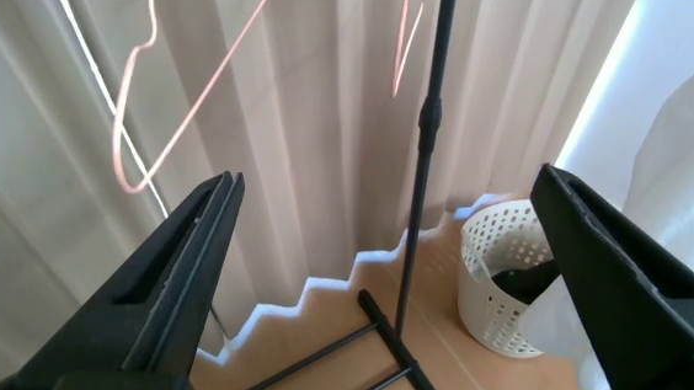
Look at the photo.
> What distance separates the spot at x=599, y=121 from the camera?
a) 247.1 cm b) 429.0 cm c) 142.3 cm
c
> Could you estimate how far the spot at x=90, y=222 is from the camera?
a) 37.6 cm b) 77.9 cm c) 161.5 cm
b
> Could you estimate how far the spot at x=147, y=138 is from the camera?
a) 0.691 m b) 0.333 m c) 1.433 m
a
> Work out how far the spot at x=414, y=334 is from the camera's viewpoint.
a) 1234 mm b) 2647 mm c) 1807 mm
a
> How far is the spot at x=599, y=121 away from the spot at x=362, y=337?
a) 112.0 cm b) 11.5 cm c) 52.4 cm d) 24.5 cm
a
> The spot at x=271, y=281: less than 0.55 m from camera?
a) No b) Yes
a
